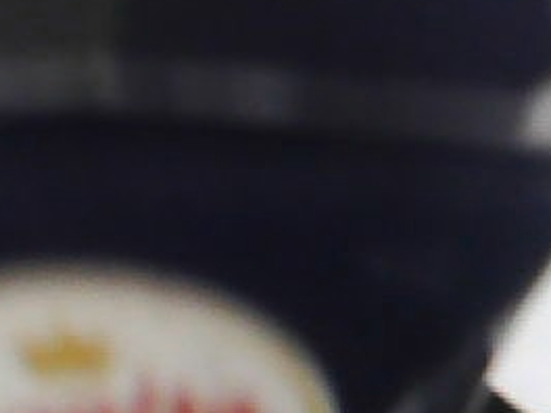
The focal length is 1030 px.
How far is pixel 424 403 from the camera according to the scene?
0.101m

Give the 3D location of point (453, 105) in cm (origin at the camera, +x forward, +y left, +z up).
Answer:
(5.3, -0.9, 0.5)

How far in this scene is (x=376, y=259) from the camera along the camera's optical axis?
0.182ft

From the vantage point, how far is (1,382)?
0.183 feet

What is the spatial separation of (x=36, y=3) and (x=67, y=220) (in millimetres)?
11

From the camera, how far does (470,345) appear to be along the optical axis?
4.11 inches

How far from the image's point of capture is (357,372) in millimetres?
97

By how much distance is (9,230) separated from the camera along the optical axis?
50 millimetres

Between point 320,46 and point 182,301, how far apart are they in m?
0.015

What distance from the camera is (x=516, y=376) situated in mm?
170

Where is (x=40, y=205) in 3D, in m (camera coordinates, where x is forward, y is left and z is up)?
(0.050, 0.011, 0.000)

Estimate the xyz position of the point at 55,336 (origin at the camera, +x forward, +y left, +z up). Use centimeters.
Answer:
(5.4, 1.1, -0.7)

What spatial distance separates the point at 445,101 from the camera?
2.10 inches

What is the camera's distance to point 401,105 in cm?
5.2
